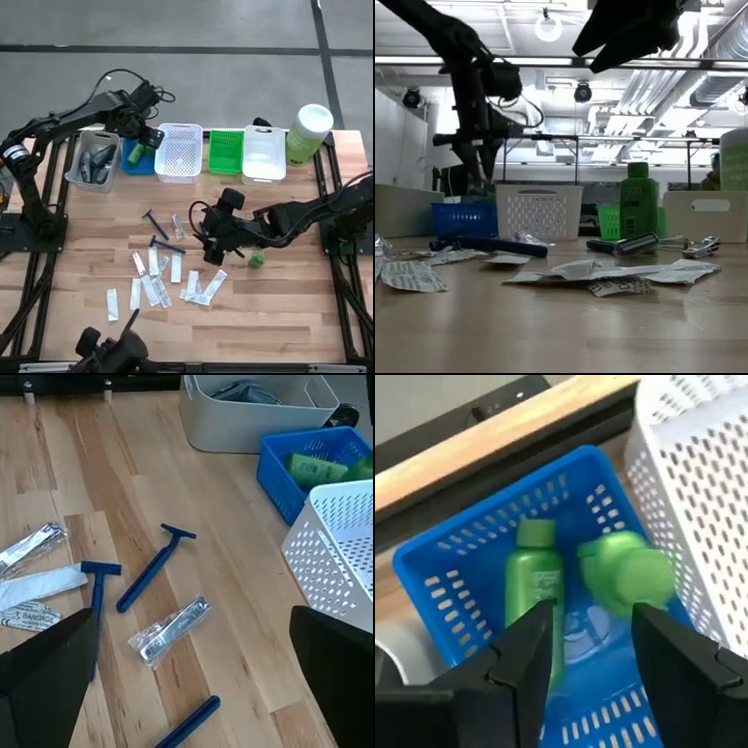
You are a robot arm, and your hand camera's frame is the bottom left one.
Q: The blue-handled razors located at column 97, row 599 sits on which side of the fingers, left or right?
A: left
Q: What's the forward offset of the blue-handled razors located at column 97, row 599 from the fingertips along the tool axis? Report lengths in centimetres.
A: 18 cm
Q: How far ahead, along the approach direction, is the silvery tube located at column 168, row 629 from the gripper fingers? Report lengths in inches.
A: 7 in
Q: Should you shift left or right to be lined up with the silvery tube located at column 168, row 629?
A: left
